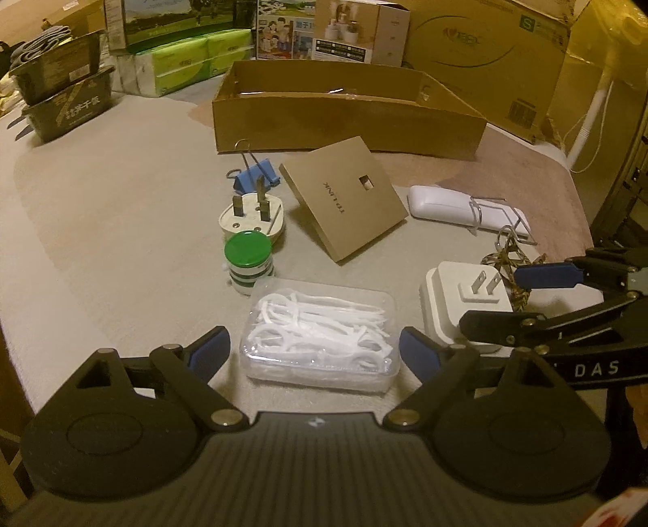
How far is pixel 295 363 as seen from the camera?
14.8 cm

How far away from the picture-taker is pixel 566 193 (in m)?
0.350

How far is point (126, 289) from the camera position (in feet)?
0.628

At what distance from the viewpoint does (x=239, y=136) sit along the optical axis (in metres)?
0.302

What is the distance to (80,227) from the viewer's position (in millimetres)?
226

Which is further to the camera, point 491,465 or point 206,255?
point 206,255

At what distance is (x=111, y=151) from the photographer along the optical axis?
1.052 feet

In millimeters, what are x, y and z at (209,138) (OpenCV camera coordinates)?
(-133, -149, 342)

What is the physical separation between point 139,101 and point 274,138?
356mm

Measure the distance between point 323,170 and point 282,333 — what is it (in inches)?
5.26

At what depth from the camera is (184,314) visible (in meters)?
0.186

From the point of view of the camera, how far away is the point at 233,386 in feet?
0.525

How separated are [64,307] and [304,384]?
0.633 feet

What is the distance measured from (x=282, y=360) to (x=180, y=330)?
3.00 inches

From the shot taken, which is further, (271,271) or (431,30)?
(431,30)

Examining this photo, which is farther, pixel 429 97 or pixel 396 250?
pixel 429 97

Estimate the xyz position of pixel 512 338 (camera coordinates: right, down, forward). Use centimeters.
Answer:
(10.0, 4.2, 12.6)

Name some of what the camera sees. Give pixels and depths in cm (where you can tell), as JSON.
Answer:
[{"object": "cream three-pin plug", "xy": [252, 219], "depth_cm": 22.2}, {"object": "green lid", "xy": [247, 260], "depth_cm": 18.0}, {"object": "blue binder clip", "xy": [257, 174]}]
